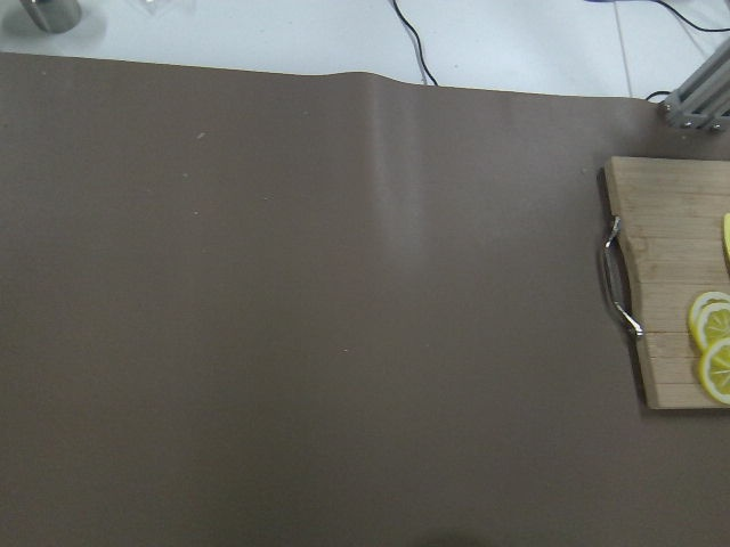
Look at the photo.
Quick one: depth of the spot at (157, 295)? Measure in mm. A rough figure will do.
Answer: ~451mm
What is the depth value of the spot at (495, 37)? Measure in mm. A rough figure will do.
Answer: ~704mm
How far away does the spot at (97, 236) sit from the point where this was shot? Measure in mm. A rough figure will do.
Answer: ~461mm
